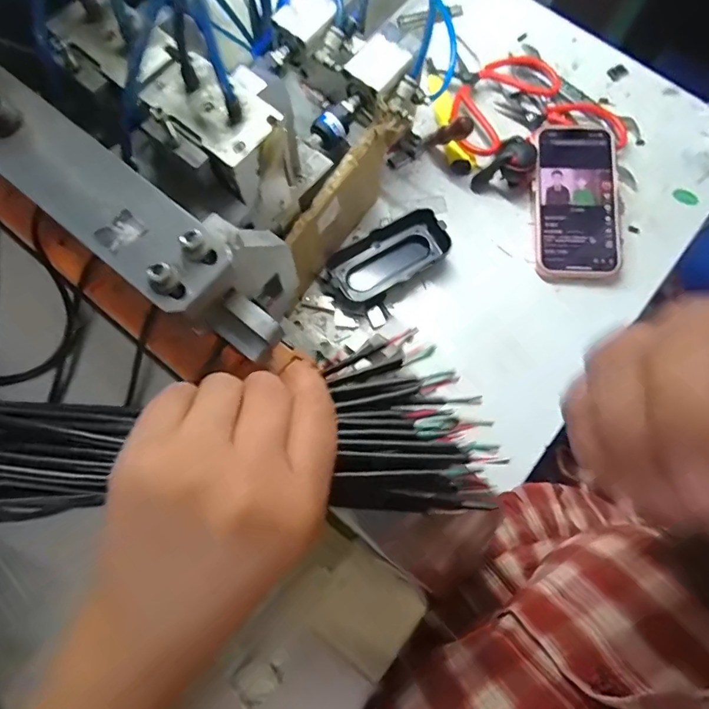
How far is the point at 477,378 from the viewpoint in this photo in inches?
16.11

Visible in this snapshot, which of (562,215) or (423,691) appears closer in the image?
(423,691)

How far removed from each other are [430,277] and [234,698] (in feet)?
1.113

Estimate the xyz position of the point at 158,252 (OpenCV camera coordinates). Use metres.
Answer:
(-0.087, -0.045, 0.206)

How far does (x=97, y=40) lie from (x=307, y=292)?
0.737ft

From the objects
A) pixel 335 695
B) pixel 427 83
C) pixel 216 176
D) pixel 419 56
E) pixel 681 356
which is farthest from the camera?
pixel 427 83

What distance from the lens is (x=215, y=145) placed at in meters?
0.244

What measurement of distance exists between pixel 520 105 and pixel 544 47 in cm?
8.3

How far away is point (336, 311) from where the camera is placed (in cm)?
41.5

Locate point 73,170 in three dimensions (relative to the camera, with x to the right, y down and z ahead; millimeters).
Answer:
(-130, -86, 216)

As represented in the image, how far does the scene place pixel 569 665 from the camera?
0.201 meters

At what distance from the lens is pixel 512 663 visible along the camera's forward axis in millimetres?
216

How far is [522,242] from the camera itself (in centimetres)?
43.6

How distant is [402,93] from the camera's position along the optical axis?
0.364 meters

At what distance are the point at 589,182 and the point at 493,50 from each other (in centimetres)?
19.9

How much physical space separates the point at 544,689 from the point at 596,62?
0.567m

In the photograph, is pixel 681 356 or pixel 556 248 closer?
pixel 681 356

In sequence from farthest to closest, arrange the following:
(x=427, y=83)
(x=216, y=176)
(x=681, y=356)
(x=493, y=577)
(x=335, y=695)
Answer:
(x=427, y=83), (x=493, y=577), (x=216, y=176), (x=335, y=695), (x=681, y=356)

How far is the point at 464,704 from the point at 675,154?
0.522 meters

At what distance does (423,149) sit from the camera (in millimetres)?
459

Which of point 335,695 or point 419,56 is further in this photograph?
point 419,56

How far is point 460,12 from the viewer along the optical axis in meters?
0.512

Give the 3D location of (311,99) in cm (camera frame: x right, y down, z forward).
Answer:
(-4.4, -26.3, 48.0)
